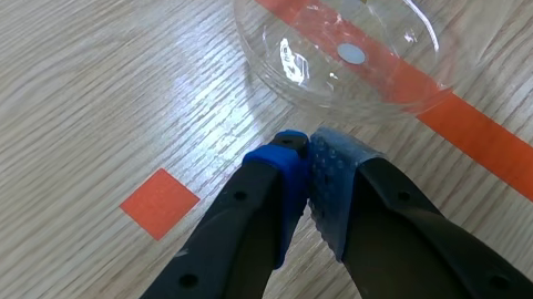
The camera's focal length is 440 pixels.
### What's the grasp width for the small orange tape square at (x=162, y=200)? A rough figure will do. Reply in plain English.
Around 2 cm, I'd say.

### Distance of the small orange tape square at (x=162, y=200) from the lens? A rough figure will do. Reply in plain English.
Roughly 15 cm from the viewpoint.

